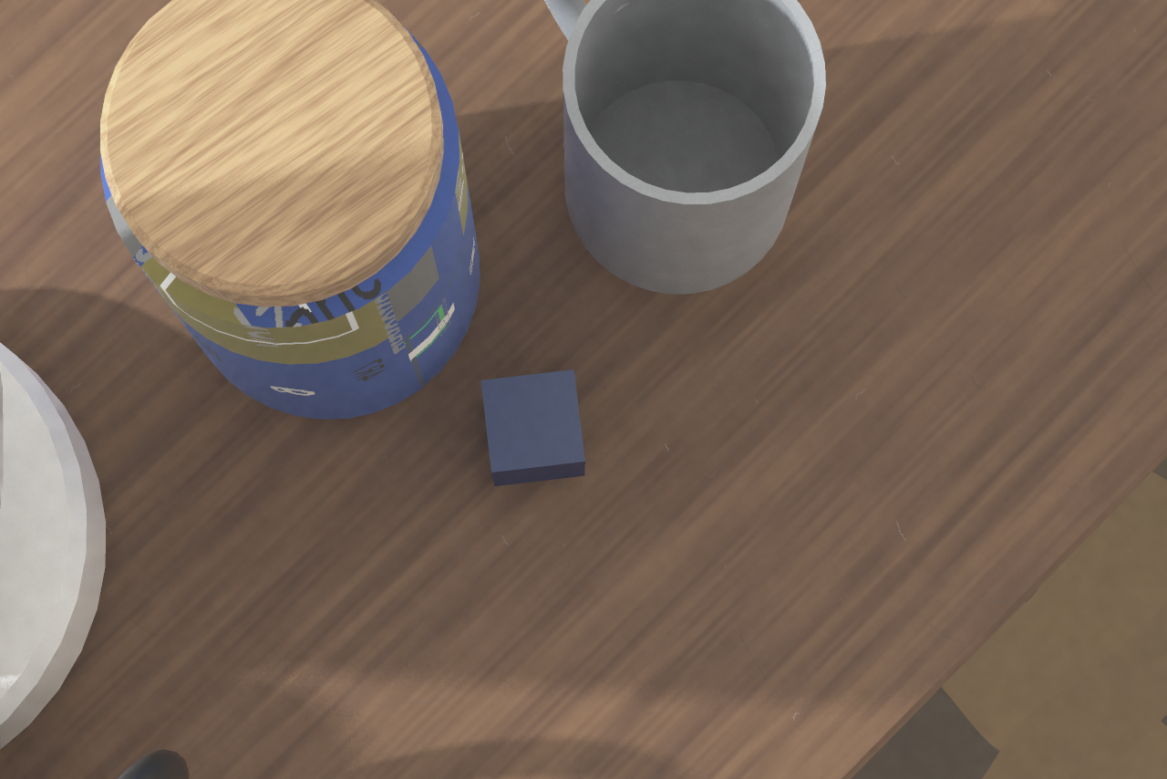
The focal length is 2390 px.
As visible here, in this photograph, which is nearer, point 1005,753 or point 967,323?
point 967,323

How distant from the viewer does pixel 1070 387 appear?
0.686 meters

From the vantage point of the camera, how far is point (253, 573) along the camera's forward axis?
0.675m

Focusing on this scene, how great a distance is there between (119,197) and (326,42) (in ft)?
0.194

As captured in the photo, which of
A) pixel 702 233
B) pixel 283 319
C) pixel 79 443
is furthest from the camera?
pixel 79 443

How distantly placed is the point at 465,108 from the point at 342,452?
0.108m

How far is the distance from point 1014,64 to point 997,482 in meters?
0.125

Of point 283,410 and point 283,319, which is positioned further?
point 283,410

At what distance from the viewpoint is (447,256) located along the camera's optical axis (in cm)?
59.0

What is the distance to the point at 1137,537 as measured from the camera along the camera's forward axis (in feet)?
4.604

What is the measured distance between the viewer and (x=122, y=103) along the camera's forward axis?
0.547 m

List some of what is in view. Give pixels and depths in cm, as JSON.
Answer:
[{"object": "cube", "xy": [533, 428], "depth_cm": 65.7}]

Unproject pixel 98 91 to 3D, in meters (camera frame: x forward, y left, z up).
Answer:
(0.701, 0.142, 0.087)

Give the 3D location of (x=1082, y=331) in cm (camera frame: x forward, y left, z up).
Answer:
(68.9, -14.4, 1.7)

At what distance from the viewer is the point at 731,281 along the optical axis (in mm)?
691

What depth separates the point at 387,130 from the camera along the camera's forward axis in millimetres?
546

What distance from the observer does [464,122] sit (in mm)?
700

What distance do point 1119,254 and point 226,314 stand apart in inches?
10.85
